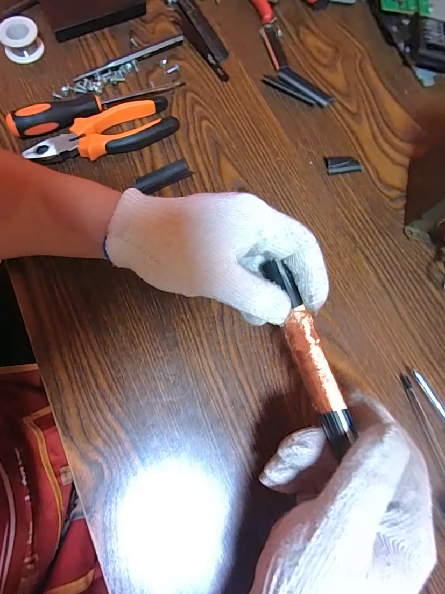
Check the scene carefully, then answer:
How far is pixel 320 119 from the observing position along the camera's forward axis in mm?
378

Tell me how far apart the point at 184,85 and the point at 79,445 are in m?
0.382

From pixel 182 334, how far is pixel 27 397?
0.303 m

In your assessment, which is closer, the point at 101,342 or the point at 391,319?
the point at 101,342

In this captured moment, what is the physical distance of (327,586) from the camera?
7.04 inches

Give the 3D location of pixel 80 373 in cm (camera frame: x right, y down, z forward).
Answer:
(-12.6, 6.7, 27.7)

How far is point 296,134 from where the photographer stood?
0.371 metres

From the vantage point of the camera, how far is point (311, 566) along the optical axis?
178 millimetres

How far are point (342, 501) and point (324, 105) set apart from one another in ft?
1.252

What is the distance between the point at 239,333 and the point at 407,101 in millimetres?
341

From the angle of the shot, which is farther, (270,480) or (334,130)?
(334,130)

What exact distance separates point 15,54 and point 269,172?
1.044 feet

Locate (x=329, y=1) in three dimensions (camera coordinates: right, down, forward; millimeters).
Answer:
(128, -364, 410)

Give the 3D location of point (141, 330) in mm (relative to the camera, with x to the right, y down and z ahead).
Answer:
(-76, 31, 294)

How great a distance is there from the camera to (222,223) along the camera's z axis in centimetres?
20.9

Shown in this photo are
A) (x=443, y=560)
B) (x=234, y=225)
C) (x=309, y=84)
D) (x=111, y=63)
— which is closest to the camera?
(x=234, y=225)

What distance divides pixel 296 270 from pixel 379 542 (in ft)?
0.513

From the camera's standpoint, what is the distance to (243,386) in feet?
0.964

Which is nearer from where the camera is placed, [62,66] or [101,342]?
[101,342]

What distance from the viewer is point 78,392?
27.3cm

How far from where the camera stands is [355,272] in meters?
0.338

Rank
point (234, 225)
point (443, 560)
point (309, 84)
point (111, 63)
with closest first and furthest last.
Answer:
point (234, 225), point (443, 560), point (111, 63), point (309, 84)

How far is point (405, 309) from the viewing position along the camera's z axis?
0.334 m
